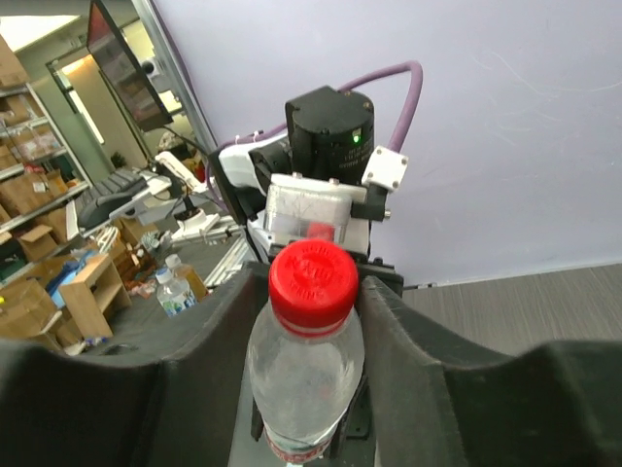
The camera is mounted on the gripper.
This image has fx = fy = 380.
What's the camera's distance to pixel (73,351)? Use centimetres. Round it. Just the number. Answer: 258
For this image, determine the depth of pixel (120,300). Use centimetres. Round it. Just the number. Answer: 295
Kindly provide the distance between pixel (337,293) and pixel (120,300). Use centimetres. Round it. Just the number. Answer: 325
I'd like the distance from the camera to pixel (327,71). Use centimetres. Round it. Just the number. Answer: 69
